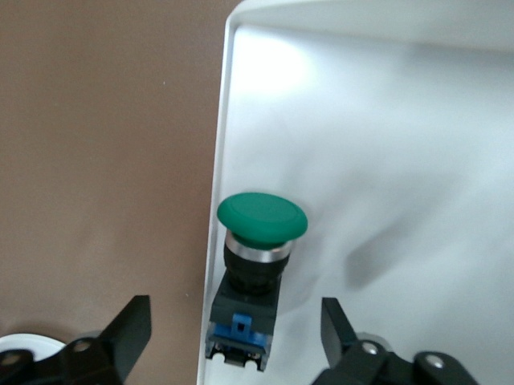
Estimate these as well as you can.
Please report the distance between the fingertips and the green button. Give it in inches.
1.9 in
